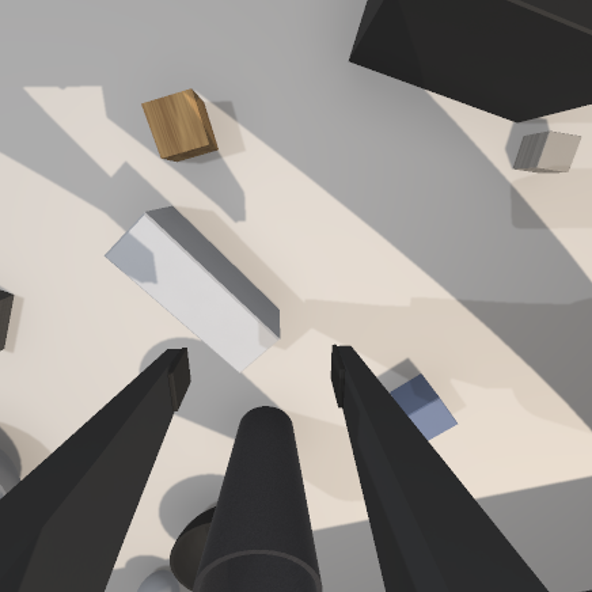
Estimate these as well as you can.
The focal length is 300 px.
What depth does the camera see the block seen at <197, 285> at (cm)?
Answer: 18 centimetres
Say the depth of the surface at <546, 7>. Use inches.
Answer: 4 inches
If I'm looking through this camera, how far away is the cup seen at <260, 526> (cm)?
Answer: 17 centimetres
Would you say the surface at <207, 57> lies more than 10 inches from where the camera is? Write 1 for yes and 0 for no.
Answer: 0
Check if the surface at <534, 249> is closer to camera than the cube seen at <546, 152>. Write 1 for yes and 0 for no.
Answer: 0
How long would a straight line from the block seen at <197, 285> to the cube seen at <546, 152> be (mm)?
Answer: 227 millimetres
